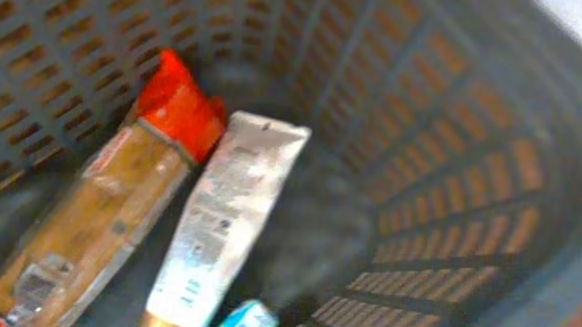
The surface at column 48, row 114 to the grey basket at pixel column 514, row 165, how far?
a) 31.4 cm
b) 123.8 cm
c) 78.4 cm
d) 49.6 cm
a
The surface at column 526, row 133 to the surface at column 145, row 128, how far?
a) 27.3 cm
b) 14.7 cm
a
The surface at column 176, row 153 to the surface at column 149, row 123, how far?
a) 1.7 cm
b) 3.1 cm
b
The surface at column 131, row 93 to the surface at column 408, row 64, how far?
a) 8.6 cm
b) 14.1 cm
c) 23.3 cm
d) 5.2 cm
c
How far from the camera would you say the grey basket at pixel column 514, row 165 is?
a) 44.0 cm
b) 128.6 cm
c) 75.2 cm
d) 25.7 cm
d
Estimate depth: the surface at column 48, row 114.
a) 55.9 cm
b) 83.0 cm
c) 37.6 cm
c
